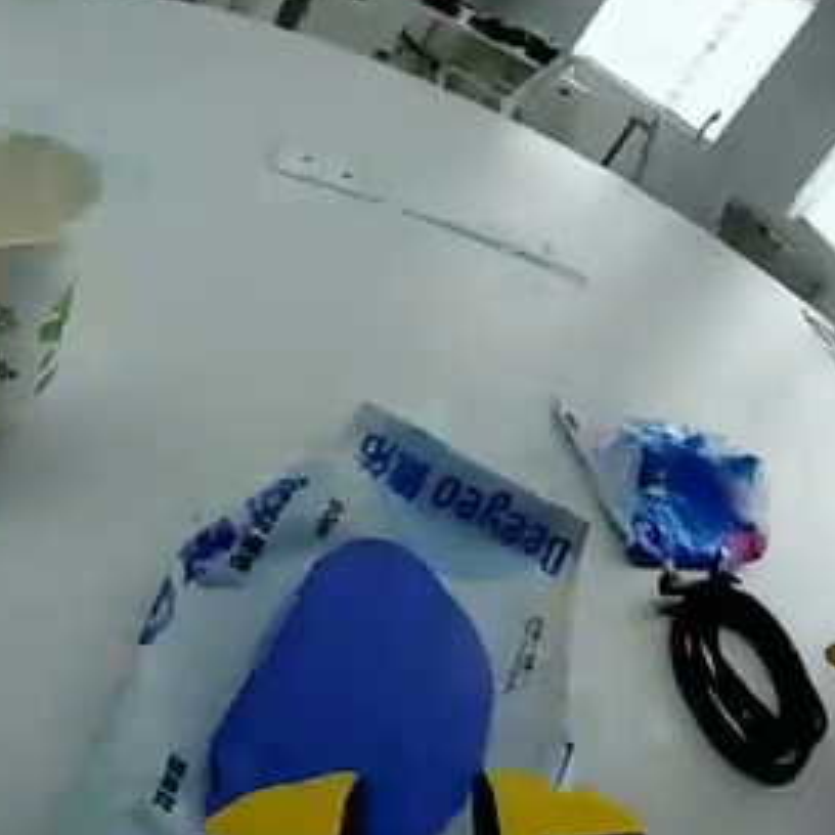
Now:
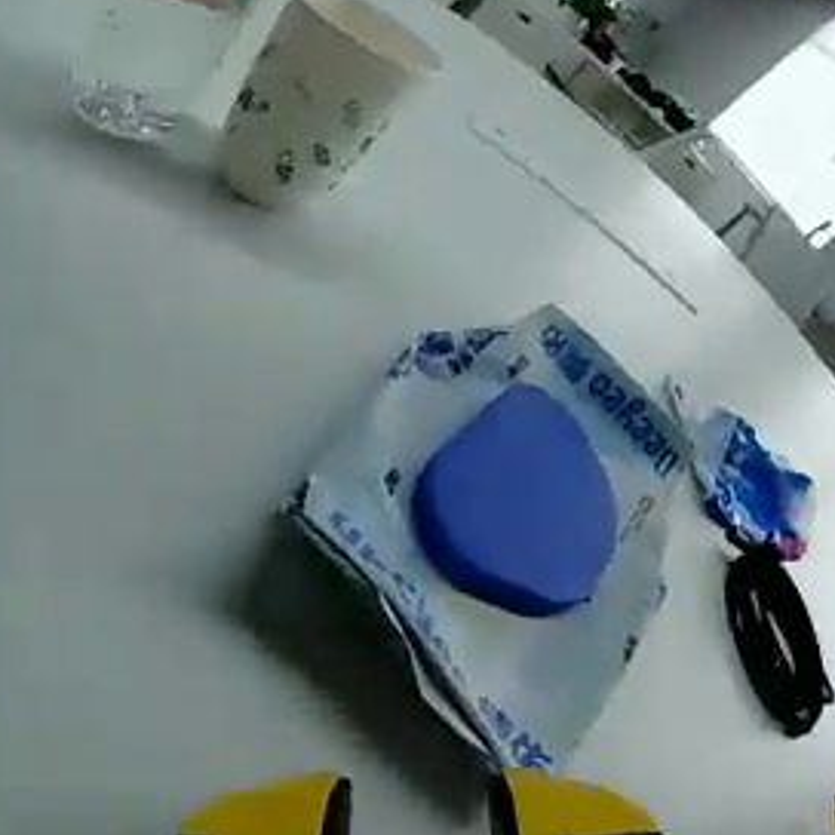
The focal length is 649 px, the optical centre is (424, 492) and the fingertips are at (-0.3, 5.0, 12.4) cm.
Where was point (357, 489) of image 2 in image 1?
[124, 831]
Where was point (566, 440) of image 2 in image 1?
[412, 588]
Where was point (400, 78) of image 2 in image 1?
[41, 254]
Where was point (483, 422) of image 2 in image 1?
[294, 620]
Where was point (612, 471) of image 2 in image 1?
[478, 609]
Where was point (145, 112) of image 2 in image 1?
out of view
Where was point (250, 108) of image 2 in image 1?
out of view
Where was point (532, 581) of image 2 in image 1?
[387, 816]
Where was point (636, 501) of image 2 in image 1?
[520, 630]
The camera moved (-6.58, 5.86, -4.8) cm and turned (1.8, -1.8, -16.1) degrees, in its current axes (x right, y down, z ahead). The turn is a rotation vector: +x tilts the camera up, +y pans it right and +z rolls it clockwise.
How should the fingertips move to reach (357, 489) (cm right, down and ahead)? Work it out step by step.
Same point in image 1: (124, 831)
Lens distortion: too large to triangulate
Depth by eye: about 16.5 cm
Right of the camera = (x - centre x) * depth / focal length = (357 - 424) * 16.5 / 649 = -1.7 cm
Down from the camera = (y - centre y) * depth / focal length = (489 - 492) * 16.5 / 649 = -0.1 cm
From the fingertips = (right, down, depth) - fingertips = (-1.7, -0.1, 16.5) - (-0.3, 5.0, 12.4) = (-1.4, -5.1, 4.1) cm
Between the fingers? no
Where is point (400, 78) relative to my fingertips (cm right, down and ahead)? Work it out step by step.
Same point in image 1: (41, 254)
Lens distortion: too large to triangulate
Depth by eye: about 18.6 cm
Right of the camera: about -0.8 cm
Down from the camera: about -13.9 cm
From the fingertips = (right, down, depth) - fingertips = (-0.8, -13.9, 18.6) - (-0.3, 5.0, 12.4) = (-0.5, -18.9, 6.2) cm
Between the fingers? no
